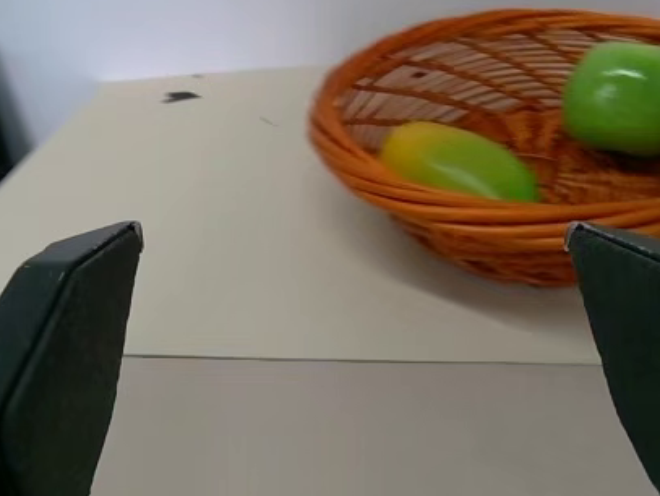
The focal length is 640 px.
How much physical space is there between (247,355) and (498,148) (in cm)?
17.4

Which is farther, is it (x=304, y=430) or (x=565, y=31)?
(x=565, y=31)

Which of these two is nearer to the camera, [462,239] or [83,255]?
[83,255]

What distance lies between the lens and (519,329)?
321 millimetres

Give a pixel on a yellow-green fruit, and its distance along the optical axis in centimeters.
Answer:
[461, 162], 33.7 centimeters

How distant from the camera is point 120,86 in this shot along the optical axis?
665mm

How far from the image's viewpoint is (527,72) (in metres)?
0.467

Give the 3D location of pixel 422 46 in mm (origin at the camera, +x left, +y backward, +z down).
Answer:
(-68, -467, -150)

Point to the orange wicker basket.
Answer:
[544, 213]

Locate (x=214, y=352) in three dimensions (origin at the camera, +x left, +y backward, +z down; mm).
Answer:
(60, -335, 54)

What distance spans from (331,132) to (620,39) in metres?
0.238

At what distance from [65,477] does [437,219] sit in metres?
0.241

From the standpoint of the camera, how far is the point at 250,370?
321 millimetres

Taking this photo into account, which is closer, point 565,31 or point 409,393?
point 409,393

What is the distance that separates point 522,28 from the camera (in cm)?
47.1

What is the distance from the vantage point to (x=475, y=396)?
11.55 inches

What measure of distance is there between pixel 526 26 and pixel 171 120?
1.041ft

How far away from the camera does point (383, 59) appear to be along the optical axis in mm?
449

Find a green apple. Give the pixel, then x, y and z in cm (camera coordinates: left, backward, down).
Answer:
(630, 93), at (-17.2, -36.7, -8.9)

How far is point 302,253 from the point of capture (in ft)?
1.280
